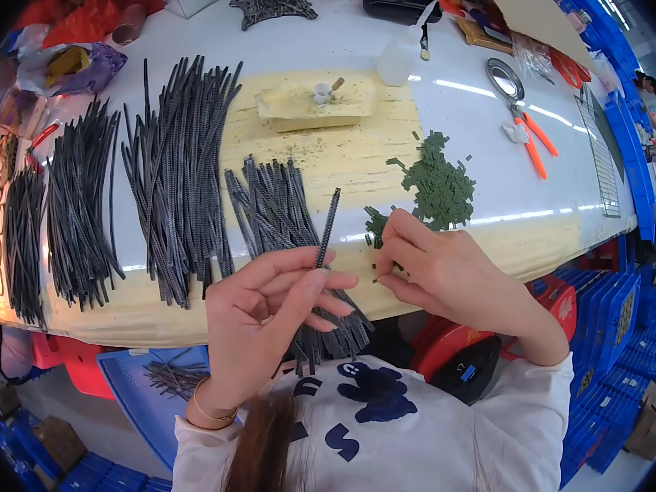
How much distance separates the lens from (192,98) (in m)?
0.195

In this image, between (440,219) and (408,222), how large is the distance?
65 mm

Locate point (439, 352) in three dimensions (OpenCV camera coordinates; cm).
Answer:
(29.6, 28.4, 58.2)

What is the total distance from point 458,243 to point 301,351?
0.162 m

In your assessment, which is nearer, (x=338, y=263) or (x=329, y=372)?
(x=338, y=263)

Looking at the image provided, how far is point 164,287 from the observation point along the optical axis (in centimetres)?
20.3

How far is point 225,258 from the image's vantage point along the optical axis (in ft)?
0.685

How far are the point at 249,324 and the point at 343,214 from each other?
126 millimetres

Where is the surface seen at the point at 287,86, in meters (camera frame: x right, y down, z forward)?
(-0.036, -0.137, 0.184)

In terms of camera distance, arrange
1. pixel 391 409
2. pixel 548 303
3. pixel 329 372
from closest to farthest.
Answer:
pixel 391 409 → pixel 329 372 → pixel 548 303

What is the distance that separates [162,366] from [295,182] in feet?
1.932

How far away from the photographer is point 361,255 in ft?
0.747

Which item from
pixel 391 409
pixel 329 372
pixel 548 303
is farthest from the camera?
pixel 548 303

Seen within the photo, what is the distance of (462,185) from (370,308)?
0.530 feet

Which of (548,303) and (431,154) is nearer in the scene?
(431,154)

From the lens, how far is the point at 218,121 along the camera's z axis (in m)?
0.203

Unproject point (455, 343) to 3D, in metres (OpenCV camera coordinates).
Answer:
(0.344, 0.264, 0.587)

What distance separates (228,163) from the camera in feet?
0.695

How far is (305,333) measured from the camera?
0.215 meters

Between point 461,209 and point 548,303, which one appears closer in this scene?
point 461,209

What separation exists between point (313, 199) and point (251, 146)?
0.078m

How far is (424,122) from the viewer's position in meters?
0.236

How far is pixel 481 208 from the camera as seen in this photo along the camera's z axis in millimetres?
245
